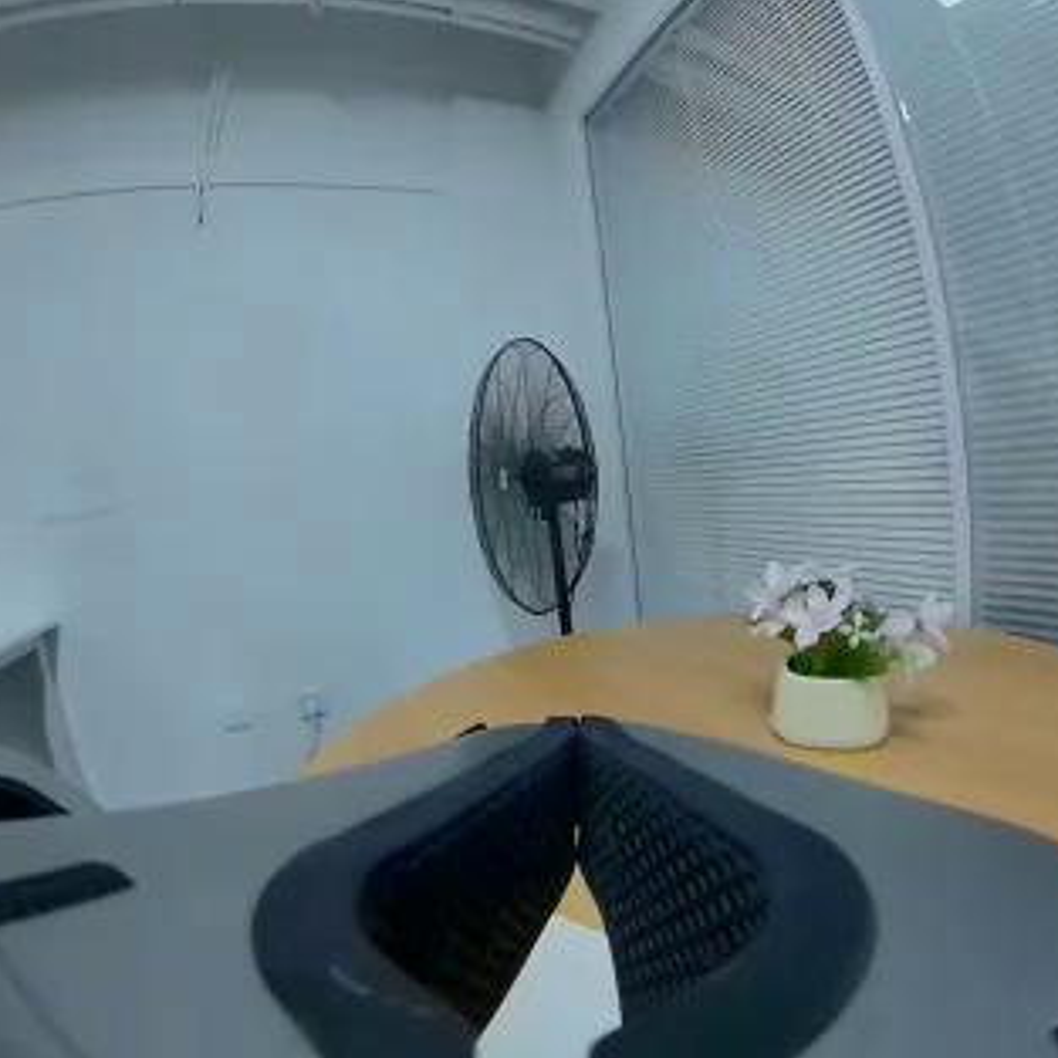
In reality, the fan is 37.6 cm wide.
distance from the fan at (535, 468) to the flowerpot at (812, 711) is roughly 105.9 cm
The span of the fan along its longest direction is 80.6 cm.
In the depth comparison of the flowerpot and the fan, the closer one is the flowerpot.
